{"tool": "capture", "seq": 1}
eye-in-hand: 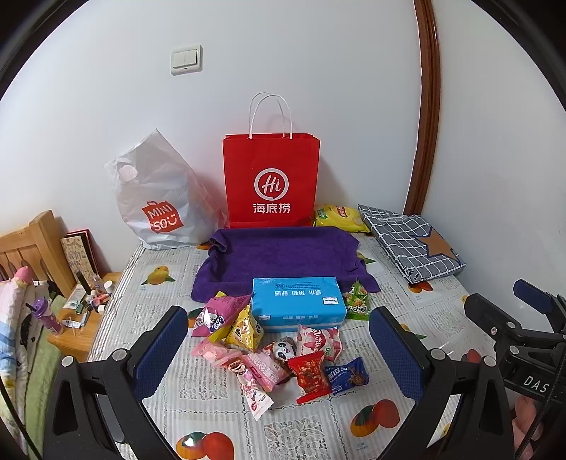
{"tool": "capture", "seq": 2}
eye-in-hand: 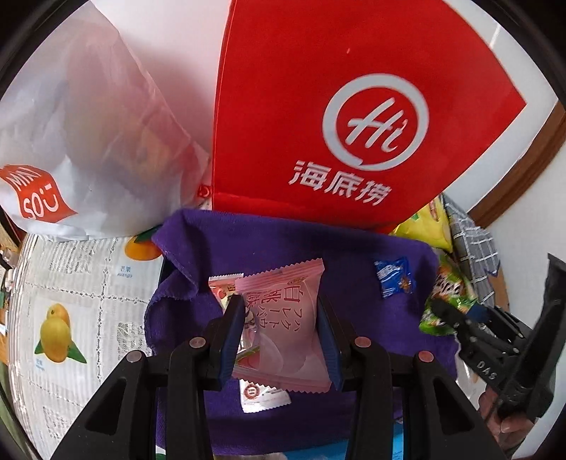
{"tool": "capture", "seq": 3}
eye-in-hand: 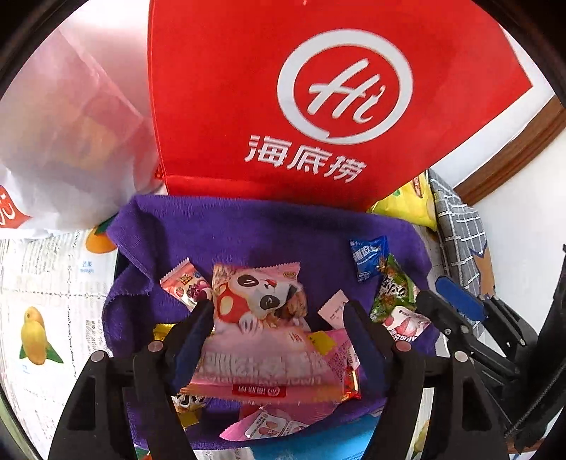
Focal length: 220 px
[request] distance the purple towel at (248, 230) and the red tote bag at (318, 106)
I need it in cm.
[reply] Roughly 12.9 cm
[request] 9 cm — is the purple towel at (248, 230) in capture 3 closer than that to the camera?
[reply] No
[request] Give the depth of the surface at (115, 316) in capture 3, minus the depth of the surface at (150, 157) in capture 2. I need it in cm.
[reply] -2.5 cm
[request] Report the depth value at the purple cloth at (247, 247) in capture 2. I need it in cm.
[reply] Roughly 21.7 cm
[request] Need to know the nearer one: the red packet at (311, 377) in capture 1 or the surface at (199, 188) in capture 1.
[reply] The red packet at (311, 377) in capture 1
